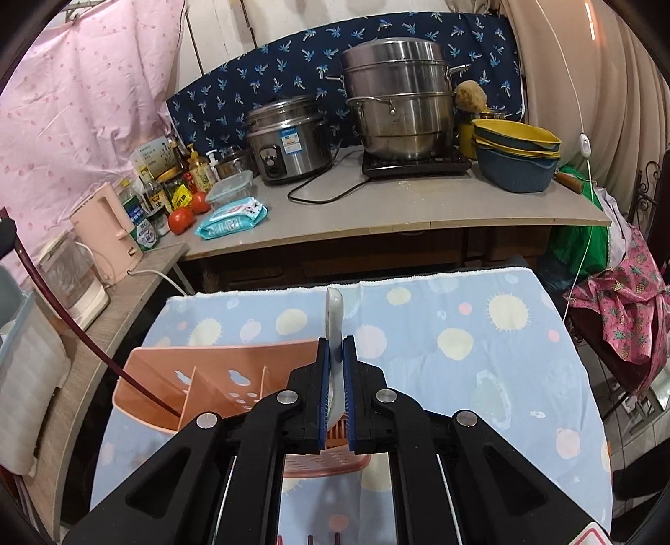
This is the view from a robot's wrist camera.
By what amount is the rice cooker at <289, 138> deeper than the point at <334, 319>?
Answer: roughly 53.5 cm
Which is further off, the blue patterned tablecloth at <461, 327> or the point at <246, 306>?
Answer: the point at <246, 306>
Please give distance of the blue patterned tablecloth at <461, 327> from the point at <468, 209>.
Answer: roughly 27.7 cm
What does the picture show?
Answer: A black gripper holds a pale, slender object over an orange compartmented container on a cloth-covered table, with a cluttered kitchen counter behind.
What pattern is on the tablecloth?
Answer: It has pale cream, white and pink spots on a light blue background.
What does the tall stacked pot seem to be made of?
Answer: It looks like shiny metal, probably stainless steel.
